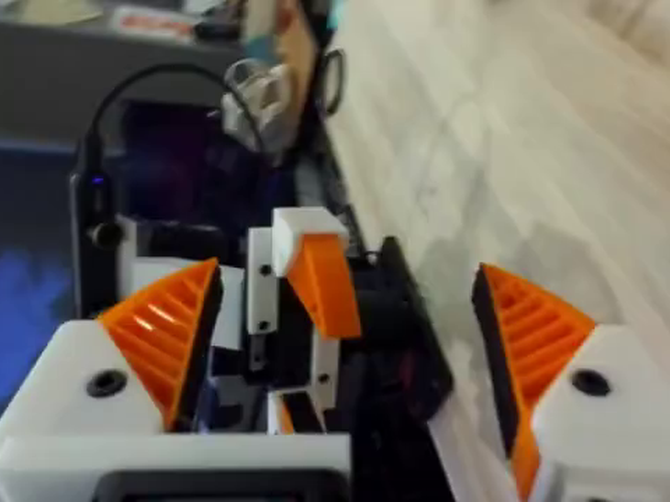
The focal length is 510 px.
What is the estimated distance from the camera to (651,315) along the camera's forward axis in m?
0.277

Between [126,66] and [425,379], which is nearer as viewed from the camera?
[425,379]

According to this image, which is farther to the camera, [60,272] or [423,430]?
[60,272]

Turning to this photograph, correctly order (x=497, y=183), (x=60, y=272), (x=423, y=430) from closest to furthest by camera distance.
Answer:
(x=497, y=183) < (x=423, y=430) < (x=60, y=272)

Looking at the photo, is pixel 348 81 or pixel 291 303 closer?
pixel 291 303

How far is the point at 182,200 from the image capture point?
6.542ft

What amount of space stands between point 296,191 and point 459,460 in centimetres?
64.5

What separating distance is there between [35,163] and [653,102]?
3.170 metres

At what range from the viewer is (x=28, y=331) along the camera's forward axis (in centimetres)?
229.1

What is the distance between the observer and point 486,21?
43.7 centimetres

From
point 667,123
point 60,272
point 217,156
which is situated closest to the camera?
point 667,123

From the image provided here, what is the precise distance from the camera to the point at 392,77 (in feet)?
2.005

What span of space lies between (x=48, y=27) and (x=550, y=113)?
291.4 cm

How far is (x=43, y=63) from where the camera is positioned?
2.607m

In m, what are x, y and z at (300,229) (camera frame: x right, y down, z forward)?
(-0.019, -0.012, 0.280)

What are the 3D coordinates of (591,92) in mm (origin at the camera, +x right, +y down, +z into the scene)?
(163, -101, 324)

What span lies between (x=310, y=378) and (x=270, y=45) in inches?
57.25

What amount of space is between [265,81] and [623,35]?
3.828 ft

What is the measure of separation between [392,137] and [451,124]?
0.426 feet

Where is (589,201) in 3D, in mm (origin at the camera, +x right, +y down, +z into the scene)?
(160, -31, 320)

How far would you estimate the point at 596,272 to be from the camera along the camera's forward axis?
1.028ft

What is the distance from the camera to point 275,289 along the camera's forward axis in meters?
0.332

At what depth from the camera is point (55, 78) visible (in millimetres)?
2644
